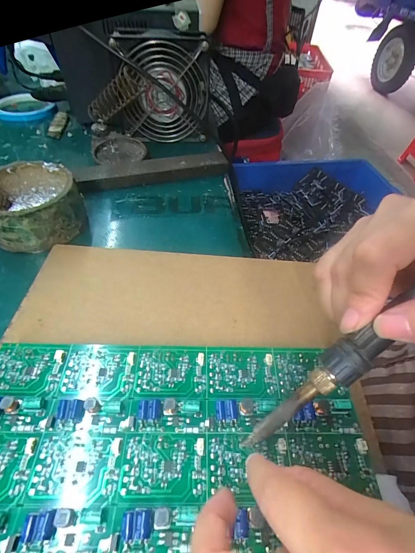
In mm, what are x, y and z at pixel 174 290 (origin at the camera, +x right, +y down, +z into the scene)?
(-28, 12, 251)

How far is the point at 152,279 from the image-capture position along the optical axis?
257 mm

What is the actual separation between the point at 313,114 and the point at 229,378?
4.261 feet

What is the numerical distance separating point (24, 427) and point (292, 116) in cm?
135.7

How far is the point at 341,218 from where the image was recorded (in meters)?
0.932

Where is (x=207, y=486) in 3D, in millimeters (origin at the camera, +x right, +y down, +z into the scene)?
(0, 109, 153)

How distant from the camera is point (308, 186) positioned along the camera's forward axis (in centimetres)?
101.2

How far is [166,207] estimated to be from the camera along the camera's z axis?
32.7cm

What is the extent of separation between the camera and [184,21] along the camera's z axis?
33.7 cm

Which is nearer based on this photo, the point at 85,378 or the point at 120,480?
the point at 120,480

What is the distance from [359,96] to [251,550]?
8.203 feet

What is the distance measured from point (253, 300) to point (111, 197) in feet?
0.662

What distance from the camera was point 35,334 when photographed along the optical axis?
217 mm

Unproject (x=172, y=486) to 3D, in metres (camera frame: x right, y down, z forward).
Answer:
(-0.018, 0.109, 0.152)

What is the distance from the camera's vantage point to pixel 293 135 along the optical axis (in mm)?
1207

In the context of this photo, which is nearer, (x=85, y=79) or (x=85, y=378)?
(x=85, y=378)

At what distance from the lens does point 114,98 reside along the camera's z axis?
1.160 feet

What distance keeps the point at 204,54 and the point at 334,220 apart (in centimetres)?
70.4

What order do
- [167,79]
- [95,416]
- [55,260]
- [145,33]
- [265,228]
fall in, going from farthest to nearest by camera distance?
[265,228], [167,79], [145,33], [55,260], [95,416]

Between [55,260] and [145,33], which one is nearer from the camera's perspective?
[55,260]

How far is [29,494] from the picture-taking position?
0.479 feet

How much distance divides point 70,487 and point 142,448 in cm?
3.8

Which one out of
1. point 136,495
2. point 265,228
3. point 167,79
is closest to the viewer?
point 136,495
